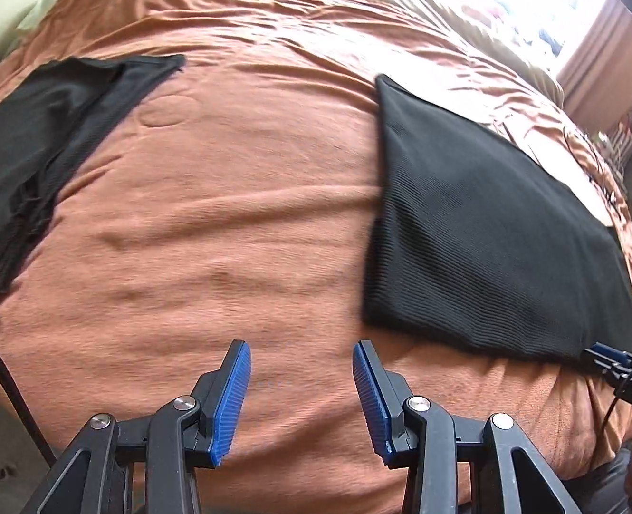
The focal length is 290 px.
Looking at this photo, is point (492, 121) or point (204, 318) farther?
point (492, 121)

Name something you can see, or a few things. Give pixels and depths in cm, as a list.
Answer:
- orange-brown blanket (225, 207): 17.0 cm

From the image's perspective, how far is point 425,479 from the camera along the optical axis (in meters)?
0.049

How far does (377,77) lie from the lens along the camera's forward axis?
0.326 metres

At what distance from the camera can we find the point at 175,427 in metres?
0.063

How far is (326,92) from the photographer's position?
0.920 feet

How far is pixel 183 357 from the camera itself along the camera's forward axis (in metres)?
0.120

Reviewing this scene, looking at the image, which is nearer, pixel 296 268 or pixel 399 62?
pixel 296 268

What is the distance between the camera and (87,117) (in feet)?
0.593

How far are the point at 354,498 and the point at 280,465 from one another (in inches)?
1.61

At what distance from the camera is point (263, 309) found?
145 millimetres

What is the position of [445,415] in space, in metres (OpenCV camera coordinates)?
(0.040, 0.046, 0.071)

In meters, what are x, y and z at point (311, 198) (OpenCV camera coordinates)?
(-0.002, -0.039, 0.193)

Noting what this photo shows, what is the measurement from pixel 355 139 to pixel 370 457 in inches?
9.51

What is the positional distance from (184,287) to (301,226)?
80 millimetres

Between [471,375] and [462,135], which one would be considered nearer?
[471,375]

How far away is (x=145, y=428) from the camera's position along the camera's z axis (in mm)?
65

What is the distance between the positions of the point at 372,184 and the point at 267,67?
0.204 m
